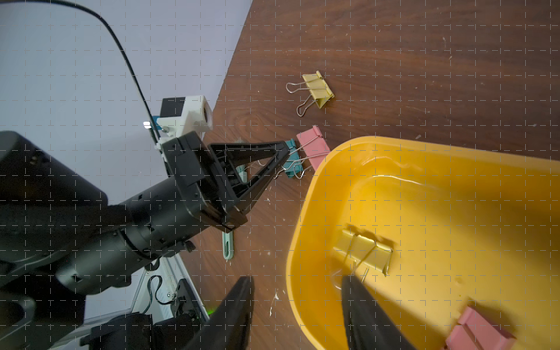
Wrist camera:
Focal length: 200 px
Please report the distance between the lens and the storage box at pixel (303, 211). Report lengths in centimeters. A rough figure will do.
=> About 19 cm.
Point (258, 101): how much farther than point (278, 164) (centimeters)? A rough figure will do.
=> About 18 cm.
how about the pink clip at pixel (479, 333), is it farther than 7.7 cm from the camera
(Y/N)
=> Y.
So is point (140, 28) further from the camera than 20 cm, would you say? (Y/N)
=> Y.
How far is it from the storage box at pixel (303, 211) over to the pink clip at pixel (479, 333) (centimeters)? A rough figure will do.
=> About 15 cm.
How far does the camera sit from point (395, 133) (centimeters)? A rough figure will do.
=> About 22 cm.
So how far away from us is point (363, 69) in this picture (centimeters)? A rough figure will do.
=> About 26 cm.
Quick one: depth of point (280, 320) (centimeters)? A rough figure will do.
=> About 26 cm.
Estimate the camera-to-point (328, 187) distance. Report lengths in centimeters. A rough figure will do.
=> About 20 cm.
